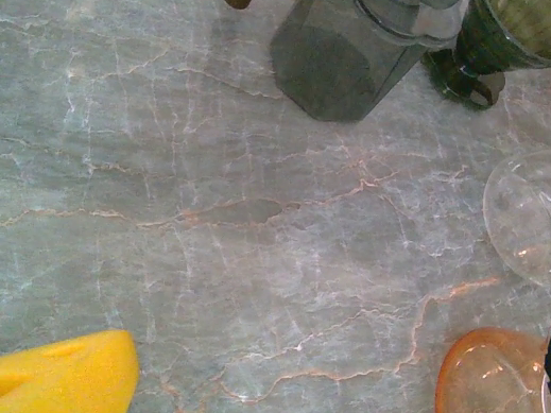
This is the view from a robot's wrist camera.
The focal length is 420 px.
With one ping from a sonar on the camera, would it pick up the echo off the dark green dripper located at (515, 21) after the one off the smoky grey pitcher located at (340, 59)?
yes
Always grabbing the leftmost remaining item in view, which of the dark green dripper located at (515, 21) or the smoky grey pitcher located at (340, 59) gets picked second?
the dark green dripper
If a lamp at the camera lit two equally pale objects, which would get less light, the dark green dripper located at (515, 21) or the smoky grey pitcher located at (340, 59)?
the dark green dripper
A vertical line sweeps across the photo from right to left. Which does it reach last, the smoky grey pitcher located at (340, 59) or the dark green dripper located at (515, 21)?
the smoky grey pitcher
